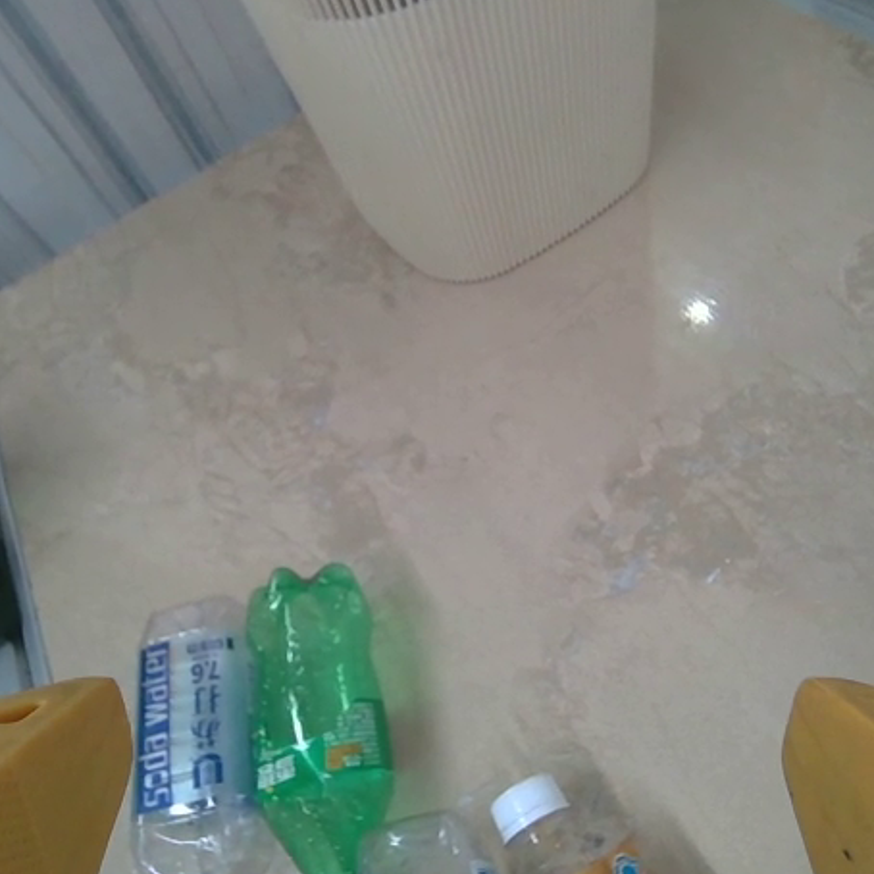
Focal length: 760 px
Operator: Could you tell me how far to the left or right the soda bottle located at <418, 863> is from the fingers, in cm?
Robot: 1.5 cm to the left
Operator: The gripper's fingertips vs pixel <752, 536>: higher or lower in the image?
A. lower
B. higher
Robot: A. lower
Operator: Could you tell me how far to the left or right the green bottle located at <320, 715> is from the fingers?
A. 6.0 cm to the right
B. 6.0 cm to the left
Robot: B. 6.0 cm to the left
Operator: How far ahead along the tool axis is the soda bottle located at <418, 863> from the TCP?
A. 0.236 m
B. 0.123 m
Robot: B. 0.123 m
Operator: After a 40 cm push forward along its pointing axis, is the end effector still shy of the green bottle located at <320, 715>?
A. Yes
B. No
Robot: B. No
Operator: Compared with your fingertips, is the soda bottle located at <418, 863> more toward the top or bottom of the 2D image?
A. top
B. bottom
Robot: B. bottom
